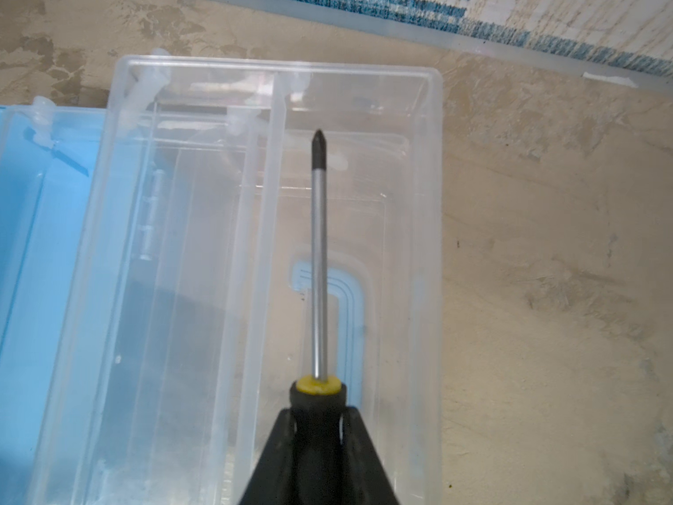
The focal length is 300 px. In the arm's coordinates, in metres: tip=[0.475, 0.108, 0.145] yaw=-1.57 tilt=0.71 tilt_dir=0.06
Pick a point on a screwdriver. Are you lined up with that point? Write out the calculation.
Screwdriver: pixel (318, 482)
Spot straight below the gripper: (314, 431)
Gap right in the image ≈ 0.002 m
Gap up in the image ≈ -0.006 m
Image right, in the arm's axes = (cos(yaw), sin(yaw)) = (cos(-1.57), sin(-1.57)) = (0.001, -1.000)
Image up, in the arm's axes = (-sin(yaw), cos(yaw)) = (1.000, 0.001)
Move = gap right × image right + gap up × image up = 0.002 × (0.001, -1.000) + (-0.006) × (1.000, 0.001) = (-0.006, -0.002) m
Goal = tip + move = (0.475, 0.108) + (-0.006, -0.002) = (0.469, 0.106) m
Length of the move = √((-0.006)² + (-0.002)²) = 0.006 m
Lined up (within 0.02 m)? 0.006 < 0.02, so yes
